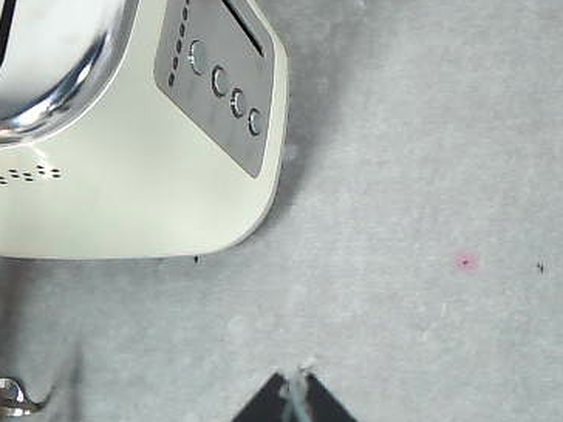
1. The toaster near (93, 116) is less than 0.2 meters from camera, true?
No.
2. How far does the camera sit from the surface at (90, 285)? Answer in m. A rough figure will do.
Around 0.44 meters.
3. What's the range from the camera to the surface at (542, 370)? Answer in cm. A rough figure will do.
Around 33 centimeters.
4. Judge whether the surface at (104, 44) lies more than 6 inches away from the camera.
Yes.
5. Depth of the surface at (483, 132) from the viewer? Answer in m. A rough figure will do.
Around 0.38 meters.
